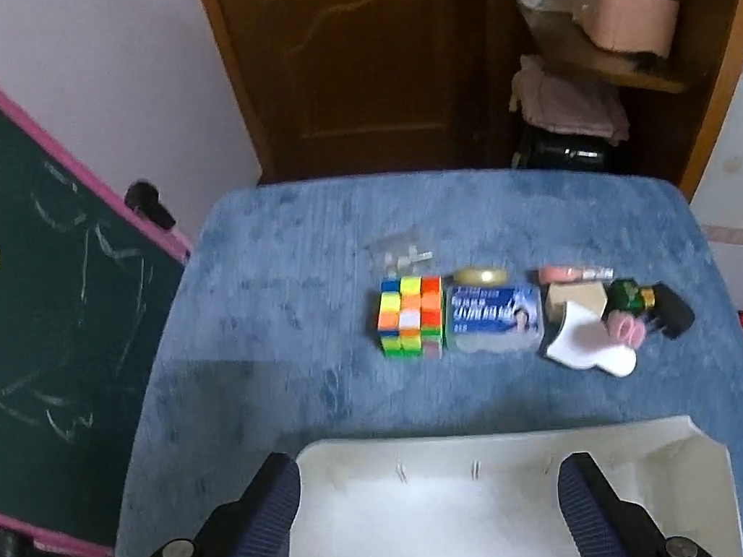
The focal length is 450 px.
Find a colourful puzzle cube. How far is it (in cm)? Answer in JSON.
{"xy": [409, 323], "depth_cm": 36.3}
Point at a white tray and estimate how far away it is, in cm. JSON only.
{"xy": [461, 519], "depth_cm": 32.6}
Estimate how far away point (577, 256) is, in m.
0.449
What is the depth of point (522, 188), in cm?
50.6
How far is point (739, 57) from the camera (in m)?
0.475
